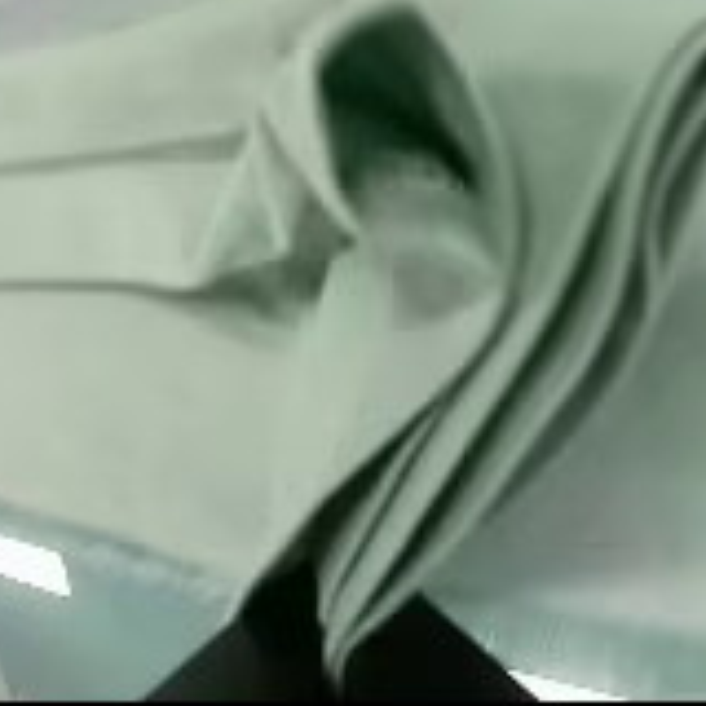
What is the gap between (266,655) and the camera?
0.14 m

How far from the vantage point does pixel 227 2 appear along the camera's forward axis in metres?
0.25

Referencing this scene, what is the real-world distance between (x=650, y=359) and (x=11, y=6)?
8.89 inches

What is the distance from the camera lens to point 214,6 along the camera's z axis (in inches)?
9.92

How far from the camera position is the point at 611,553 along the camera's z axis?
0.741ft

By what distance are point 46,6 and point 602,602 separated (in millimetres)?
229

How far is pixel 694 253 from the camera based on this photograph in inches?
7.57

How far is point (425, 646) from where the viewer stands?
147 mm

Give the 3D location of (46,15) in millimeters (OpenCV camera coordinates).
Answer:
(-91, -101, 303)

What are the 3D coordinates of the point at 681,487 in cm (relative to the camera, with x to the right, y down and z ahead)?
(6.8, 2.8, 21.0)

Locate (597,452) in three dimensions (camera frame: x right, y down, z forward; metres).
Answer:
(0.053, 0.022, 0.220)

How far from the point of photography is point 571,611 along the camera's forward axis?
0.782 feet

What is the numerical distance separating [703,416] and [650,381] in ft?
0.04

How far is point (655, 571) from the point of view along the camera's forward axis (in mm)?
220

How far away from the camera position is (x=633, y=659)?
0.23m

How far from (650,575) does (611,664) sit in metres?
0.03
